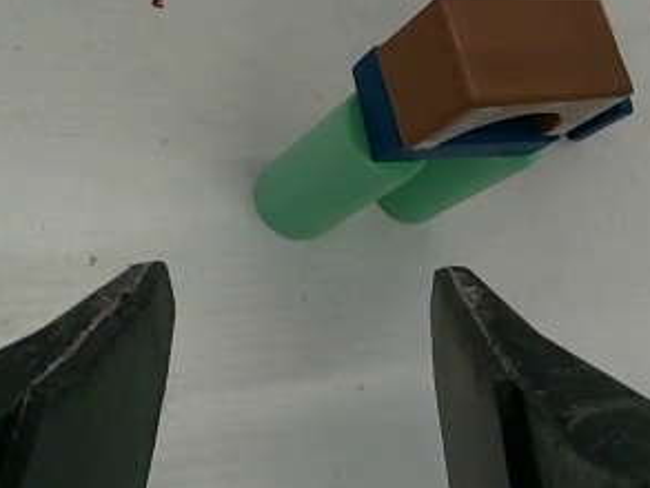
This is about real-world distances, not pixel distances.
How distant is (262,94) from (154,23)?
0.04m

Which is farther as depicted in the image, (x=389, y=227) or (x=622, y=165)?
(x=622, y=165)

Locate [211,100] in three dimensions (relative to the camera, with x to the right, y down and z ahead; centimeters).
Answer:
(-3.8, -4.8, 29.1)

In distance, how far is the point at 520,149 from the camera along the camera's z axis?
25.8 cm

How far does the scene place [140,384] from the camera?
0.423 ft

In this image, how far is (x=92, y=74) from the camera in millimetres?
273

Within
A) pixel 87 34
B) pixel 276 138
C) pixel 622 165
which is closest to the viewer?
pixel 87 34

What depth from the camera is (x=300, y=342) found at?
28.2 cm

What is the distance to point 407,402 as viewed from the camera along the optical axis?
0.967 ft

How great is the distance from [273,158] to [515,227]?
0.344 ft

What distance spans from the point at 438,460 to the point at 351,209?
91 millimetres

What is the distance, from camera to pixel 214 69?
11.63 inches

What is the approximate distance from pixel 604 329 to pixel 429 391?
0.09 m

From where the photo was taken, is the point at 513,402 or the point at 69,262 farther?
the point at 69,262

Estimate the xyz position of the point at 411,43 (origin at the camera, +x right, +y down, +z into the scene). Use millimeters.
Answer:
(22, -51, 217)

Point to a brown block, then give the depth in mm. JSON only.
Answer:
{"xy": [506, 58], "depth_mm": 211}

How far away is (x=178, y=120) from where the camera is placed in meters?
0.28

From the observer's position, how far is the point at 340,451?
27.8 centimetres
